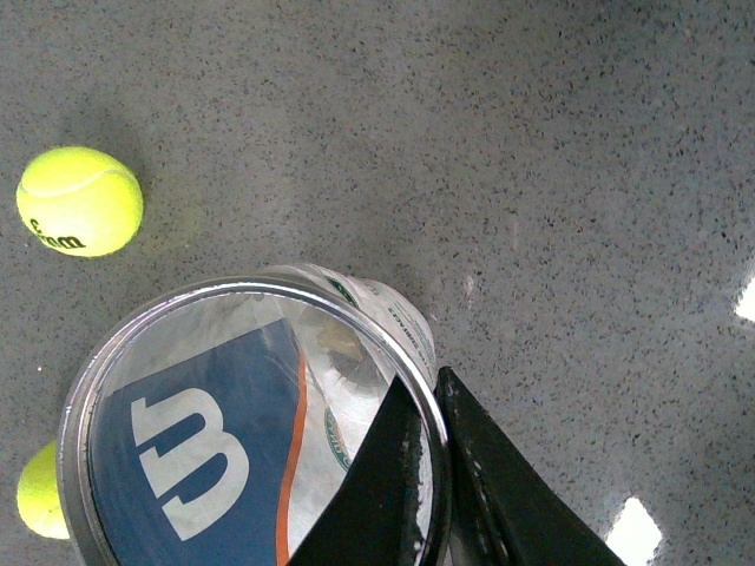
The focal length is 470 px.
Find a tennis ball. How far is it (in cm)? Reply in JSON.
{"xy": [79, 203], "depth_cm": 27.0}
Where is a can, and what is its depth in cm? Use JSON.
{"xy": [218, 415], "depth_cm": 11.7}
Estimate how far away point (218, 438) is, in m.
0.12
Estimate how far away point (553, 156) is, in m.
0.26
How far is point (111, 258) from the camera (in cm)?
33.2
